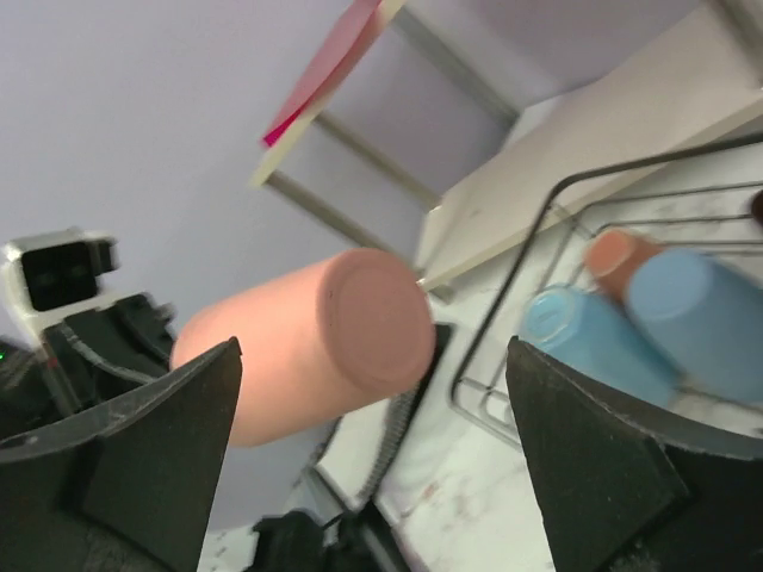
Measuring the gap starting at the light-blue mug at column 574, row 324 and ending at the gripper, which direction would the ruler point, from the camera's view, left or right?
left
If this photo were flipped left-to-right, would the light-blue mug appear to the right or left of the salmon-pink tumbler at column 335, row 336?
left
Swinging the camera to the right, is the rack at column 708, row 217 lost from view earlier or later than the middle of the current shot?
later
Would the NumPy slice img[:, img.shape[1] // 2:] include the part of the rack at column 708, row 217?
yes
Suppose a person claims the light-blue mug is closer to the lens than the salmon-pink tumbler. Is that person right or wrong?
wrong
